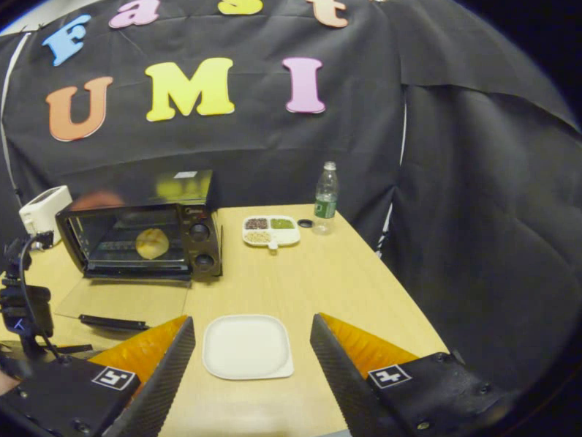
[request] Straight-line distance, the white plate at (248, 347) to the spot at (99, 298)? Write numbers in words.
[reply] thirty-three centimetres
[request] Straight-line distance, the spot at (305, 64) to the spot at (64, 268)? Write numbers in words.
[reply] one hundred seventeen centimetres
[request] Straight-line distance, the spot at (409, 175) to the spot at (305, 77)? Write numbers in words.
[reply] sixty-four centimetres
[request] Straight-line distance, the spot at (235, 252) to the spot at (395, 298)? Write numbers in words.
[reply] thirty-nine centimetres
